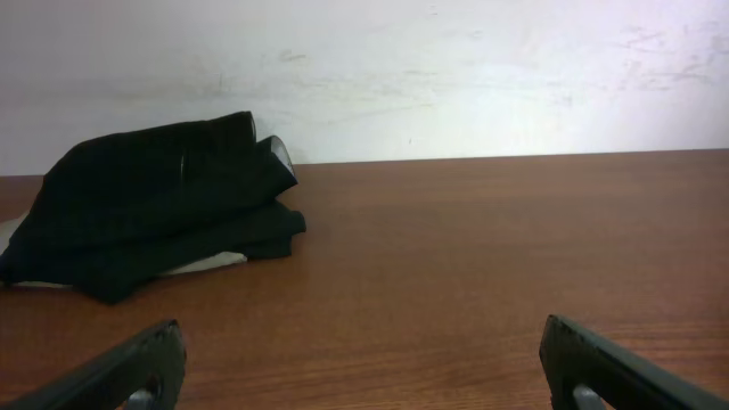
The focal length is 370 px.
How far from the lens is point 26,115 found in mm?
541

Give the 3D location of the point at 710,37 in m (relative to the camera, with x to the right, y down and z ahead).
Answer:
(0.555, -0.272, 0.591)

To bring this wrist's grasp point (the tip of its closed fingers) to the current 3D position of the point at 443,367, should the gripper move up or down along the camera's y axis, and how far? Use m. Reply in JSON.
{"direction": "down", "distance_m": 0.091}

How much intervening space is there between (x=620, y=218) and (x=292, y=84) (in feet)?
1.619

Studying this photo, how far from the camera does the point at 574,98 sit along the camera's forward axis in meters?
0.618

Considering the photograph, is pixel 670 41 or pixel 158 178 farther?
pixel 670 41

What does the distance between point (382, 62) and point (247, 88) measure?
0.207 meters

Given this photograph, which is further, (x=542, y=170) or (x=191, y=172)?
(x=542, y=170)

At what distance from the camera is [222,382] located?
0.892 feet

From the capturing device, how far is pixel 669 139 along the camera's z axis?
67.6 centimetres

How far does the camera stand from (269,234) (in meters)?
0.384

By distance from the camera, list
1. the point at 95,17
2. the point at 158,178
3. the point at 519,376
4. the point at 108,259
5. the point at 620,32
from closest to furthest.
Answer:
the point at 519,376, the point at 108,259, the point at 158,178, the point at 95,17, the point at 620,32

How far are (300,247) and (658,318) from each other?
353mm

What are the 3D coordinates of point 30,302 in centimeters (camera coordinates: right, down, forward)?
(-31.2, 9.0, 34.1)

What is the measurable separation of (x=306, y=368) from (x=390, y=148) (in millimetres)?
419

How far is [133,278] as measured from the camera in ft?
1.107

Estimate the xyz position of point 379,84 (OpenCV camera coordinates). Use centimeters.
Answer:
(2.2, -18.8, 57.5)

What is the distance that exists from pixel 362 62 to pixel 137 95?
1.111 feet

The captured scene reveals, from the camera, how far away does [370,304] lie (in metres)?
0.342

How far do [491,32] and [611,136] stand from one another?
30.5cm

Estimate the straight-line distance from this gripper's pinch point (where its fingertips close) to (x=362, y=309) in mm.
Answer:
249

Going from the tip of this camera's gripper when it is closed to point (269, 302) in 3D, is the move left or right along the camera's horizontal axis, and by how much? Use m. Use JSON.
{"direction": "left", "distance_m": 0.088}

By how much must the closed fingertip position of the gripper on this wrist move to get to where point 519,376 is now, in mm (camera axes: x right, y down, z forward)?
(118, 95, 182)

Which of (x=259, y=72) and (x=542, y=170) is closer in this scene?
(x=259, y=72)

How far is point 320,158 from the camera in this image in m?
0.624

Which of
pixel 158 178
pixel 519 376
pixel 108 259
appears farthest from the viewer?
pixel 158 178

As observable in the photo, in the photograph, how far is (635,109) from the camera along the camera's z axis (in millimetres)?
640
